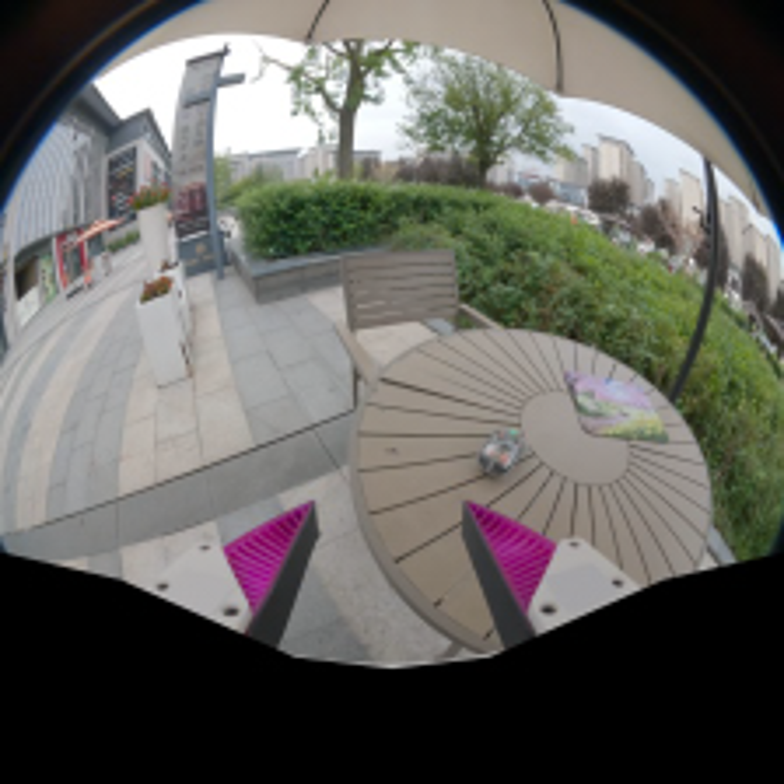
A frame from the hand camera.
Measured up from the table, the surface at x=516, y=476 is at 0.0 inches.
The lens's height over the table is 14.6 inches.
